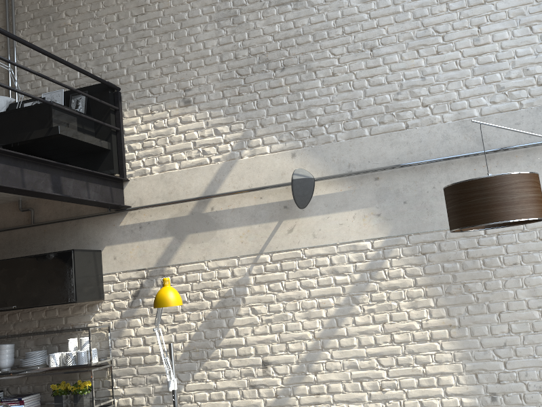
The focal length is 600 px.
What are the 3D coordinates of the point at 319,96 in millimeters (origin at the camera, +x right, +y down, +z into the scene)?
(384, -849, 4745)

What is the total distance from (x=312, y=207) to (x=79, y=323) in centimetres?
227

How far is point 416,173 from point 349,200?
0.54 meters

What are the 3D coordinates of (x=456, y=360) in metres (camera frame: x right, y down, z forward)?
(1.31, 1.10, 4.24)

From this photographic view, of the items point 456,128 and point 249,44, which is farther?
point 249,44

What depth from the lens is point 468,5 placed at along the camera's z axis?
4.44 m

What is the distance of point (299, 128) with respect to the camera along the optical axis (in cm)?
477

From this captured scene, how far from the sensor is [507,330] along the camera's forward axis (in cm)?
416

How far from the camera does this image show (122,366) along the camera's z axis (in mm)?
5067

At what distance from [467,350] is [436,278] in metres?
0.53

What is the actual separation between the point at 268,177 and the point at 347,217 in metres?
0.73

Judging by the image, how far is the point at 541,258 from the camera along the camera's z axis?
412cm

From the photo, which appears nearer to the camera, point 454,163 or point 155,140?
point 454,163

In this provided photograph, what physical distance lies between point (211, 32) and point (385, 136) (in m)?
1.77

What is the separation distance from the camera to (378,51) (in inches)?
182

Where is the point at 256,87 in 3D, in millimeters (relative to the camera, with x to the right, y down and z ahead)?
(-117, -950, 4916)

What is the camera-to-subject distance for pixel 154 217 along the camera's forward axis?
510 centimetres

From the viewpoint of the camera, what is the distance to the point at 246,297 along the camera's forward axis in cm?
478

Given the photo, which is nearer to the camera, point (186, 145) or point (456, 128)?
point (456, 128)

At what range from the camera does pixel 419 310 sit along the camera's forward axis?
4354 millimetres

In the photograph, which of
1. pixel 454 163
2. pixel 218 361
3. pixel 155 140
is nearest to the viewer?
pixel 454 163

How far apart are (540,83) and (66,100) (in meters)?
3.92

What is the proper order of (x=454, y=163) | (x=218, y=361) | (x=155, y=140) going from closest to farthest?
(x=454, y=163) → (x=218, y=361) → (x=155, y=140)
